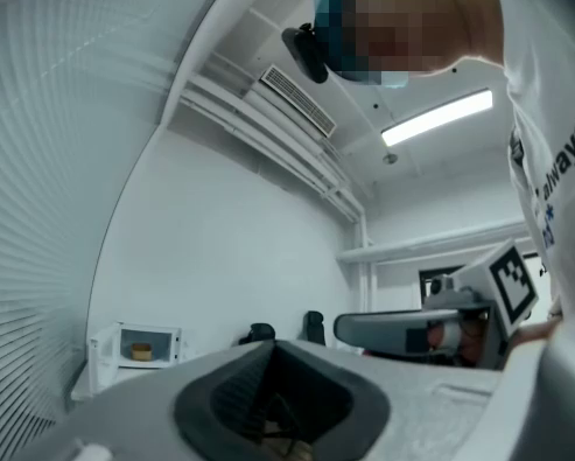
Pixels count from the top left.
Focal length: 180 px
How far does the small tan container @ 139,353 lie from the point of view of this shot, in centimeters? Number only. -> 73.5
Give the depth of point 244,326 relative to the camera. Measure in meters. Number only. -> 1.527
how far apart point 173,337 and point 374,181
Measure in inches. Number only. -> 147.4
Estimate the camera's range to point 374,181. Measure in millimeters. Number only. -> 3201
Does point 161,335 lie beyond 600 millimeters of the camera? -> Yep.
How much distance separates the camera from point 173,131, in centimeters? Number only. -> 149.3
